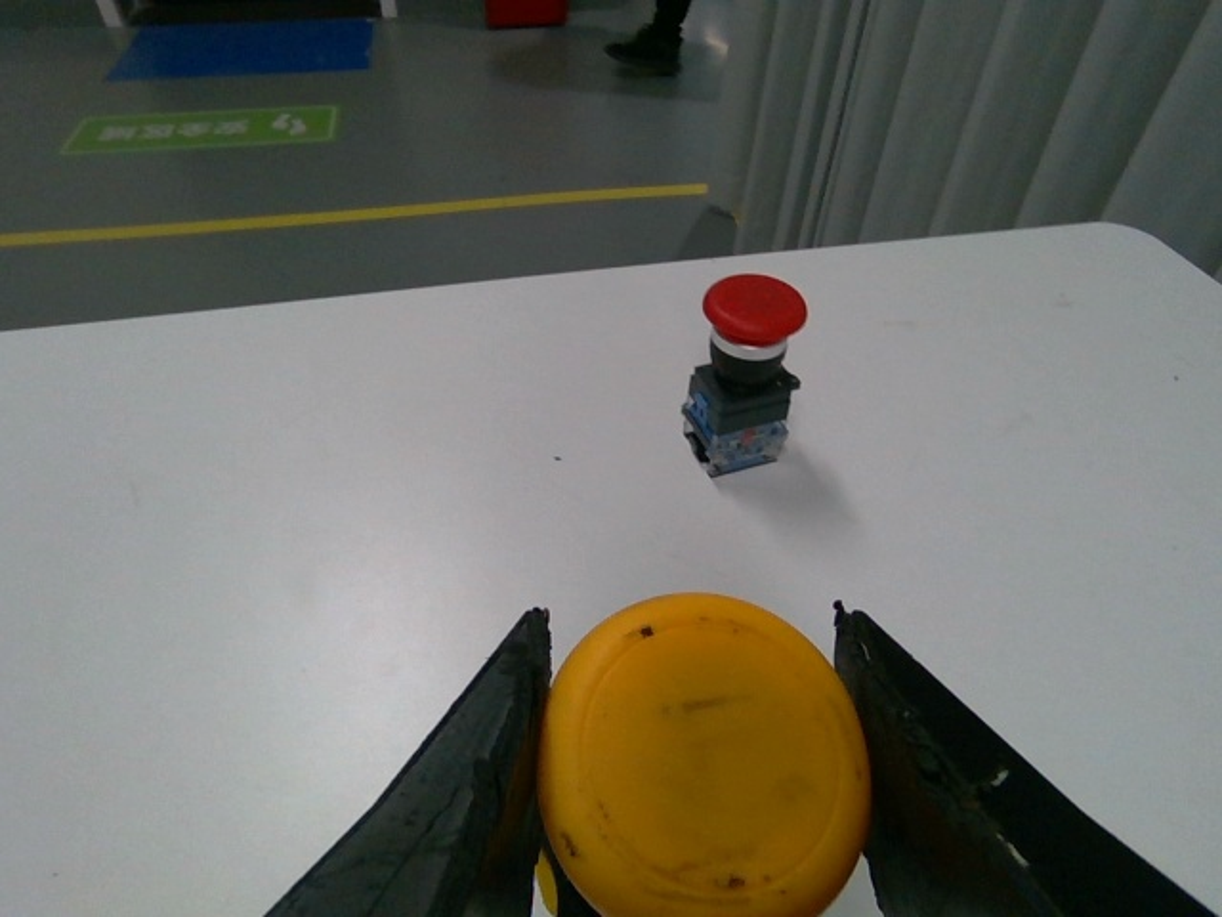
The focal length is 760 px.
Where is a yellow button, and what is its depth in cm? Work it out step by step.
Position in the image: (705, 755)
Endpoints: (541, 754), (867, 754)
Span in pixels = 867 - 541 = 326 px
Actual span ~ 3.5 cm
Depth = focal length * actual span / span in pixels = 760 * 3.5 / 326 = 8.2 cm
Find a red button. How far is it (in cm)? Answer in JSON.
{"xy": [745, 392], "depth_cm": 29.2}
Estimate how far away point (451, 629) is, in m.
0.263
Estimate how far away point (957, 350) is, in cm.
38.0
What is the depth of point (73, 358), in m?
0.361
